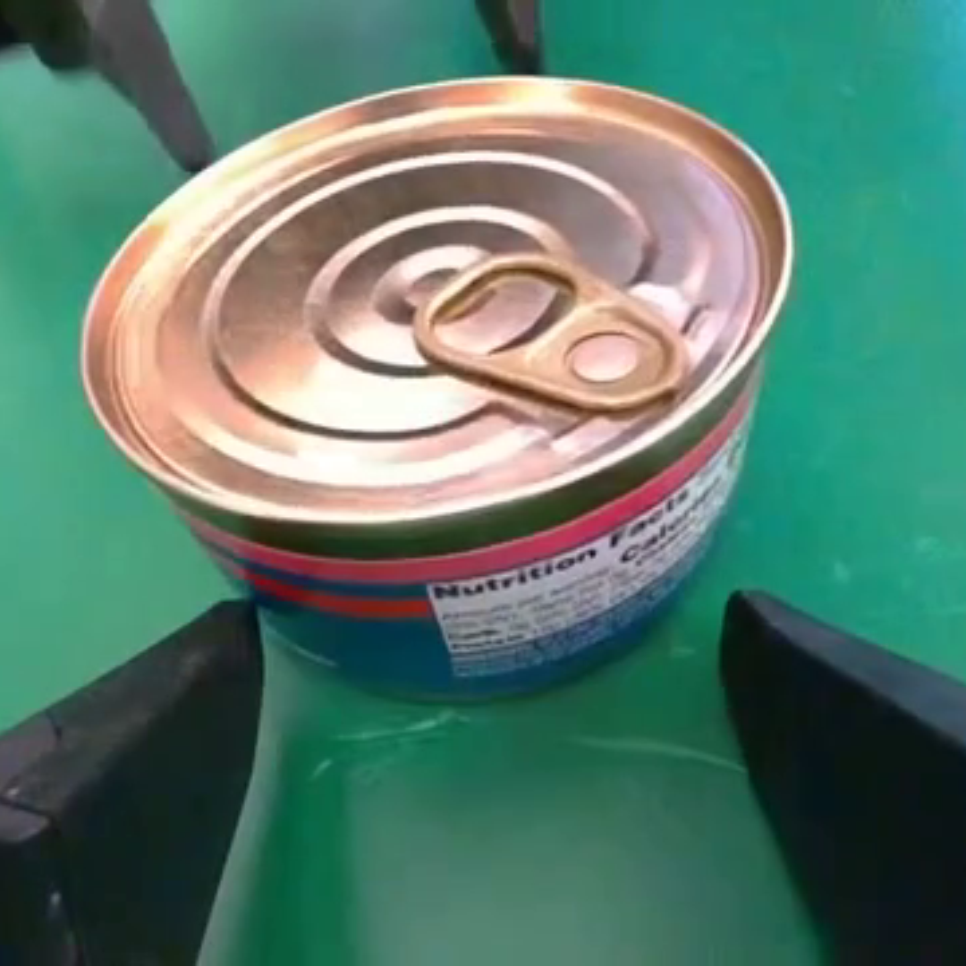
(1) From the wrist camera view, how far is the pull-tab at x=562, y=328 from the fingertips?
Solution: About 4.0cm straight-line.
